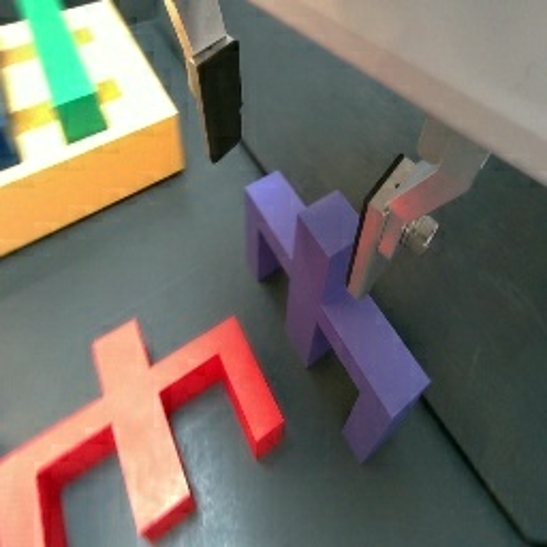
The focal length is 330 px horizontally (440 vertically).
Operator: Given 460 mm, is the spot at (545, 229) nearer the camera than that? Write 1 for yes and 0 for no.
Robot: 1
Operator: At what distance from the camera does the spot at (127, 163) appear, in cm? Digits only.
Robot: 31.4
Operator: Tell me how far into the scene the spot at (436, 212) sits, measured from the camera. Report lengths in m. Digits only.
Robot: 0.245
